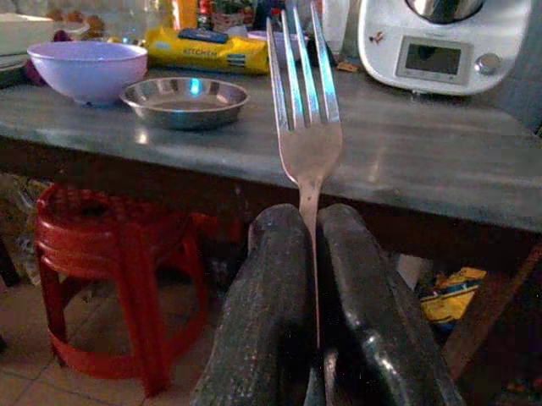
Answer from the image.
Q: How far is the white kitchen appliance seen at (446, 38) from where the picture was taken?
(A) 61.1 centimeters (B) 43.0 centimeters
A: A
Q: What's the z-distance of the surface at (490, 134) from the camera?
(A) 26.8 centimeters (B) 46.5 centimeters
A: B
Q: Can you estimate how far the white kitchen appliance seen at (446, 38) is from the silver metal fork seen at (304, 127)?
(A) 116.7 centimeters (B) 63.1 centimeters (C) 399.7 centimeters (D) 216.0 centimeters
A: B
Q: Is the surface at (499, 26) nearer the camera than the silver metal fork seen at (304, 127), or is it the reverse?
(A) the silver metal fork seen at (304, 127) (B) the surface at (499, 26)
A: A
